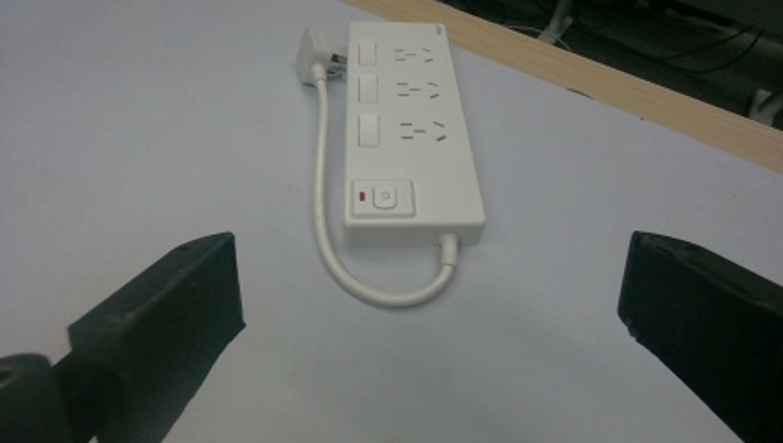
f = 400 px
A person stands opposite the camera, facing it. Is 'reach right from the wooden strip at [721, 128]' the right advice for getting the plug?
A) no
B) yes
B) yes

Measuring each object's horizontal distance from the right edge of the image, which is closer, the wooden strip at [721, 128] or the plug?
A) the wooden strip
B) the plug
A) the wooden strip

